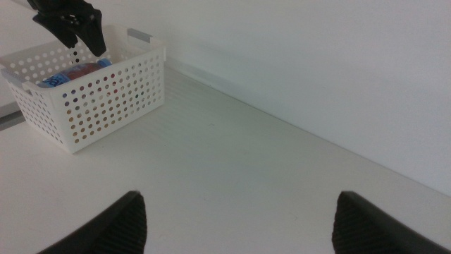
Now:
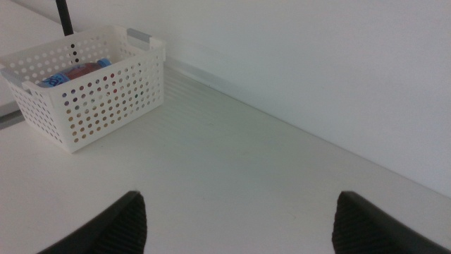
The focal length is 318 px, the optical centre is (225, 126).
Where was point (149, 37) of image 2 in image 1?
[150, 36]
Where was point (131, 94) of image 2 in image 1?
[131, 94]
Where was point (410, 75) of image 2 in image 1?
[411, 75]
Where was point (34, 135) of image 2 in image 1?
[35, 136]
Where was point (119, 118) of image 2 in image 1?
[119, 119]
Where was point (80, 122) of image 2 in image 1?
[81, 122]
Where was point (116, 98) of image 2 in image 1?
[117, 98]
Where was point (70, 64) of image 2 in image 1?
[71, 64]
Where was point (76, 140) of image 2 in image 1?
[76, 140]
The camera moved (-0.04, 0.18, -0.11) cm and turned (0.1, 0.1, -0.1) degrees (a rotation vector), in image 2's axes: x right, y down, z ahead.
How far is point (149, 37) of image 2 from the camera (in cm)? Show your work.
In image 1: (150, 36)
Lens distortion: small
With the camera's turn undone = (150, 36) rotated by (-0.1, -0.1, 0.1) degrees = (150, 36)
Disparity in x = 150 - 149 = 1 px, too small to triangulate
Depth ≈ 68.3 cm
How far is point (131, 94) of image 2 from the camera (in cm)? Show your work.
In image 1: (131, 94)
Lens distortion: small
With the camera's turn undone = (131, 94) rotated by (-0.1, -0.1, 0.1) degrees = (130, 94)
Disparity in x = 130 - 131 = -1 px, too small to triangulate
Depth ≈ 64.2 cm
